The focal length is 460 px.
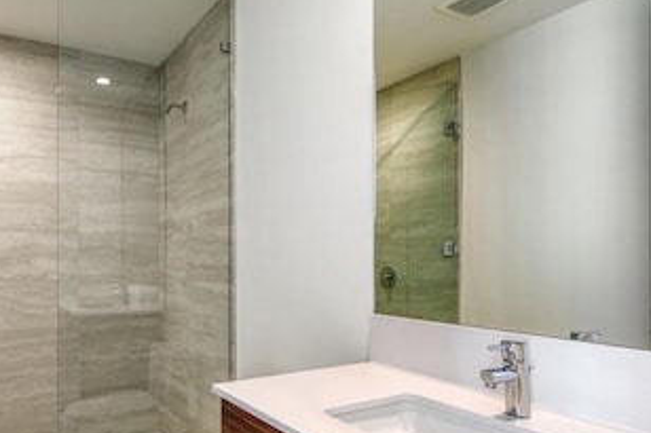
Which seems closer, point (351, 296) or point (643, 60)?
point (643, 60)

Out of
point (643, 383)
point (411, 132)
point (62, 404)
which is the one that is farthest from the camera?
point (62, 404)

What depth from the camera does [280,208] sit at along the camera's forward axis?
1.96 m

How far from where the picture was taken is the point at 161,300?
2.31m

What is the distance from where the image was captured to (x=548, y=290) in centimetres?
124

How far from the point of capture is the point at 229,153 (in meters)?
2.31

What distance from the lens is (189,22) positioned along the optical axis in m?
2.44

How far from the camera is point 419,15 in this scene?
5.21 ft

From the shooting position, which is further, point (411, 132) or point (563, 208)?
point (411, 132)

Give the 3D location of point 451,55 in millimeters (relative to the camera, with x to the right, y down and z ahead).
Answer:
(328, -461, 1519)

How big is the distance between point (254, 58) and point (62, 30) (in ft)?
3.35

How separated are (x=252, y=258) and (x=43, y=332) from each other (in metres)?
1.56

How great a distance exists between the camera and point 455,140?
4.89ft

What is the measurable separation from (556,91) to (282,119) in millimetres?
1014

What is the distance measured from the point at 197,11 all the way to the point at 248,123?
0.75 metres

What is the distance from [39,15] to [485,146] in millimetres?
2455

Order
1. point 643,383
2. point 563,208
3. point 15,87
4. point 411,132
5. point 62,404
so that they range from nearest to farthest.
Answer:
point 643,383
point 563,208
point 411,132
point 62,404
point 15,87

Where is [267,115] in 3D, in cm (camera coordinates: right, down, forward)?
(-30, -44, 207)

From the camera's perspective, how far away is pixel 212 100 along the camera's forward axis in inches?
95.0

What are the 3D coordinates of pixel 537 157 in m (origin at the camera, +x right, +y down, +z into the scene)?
(0.48, -0.13, 1.30)

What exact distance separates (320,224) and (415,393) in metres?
0.73

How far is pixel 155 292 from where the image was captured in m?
2.30

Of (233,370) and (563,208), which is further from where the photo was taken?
(233,370)
